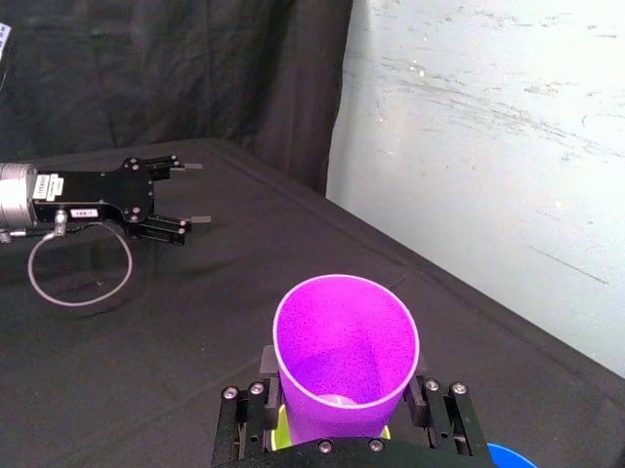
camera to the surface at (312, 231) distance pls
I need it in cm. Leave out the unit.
54.9

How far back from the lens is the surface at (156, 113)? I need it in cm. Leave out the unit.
75.5

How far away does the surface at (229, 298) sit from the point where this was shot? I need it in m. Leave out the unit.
0.412

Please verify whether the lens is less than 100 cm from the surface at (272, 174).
yep

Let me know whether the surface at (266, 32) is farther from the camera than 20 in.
yep

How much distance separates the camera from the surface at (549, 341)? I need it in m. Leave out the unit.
0.398

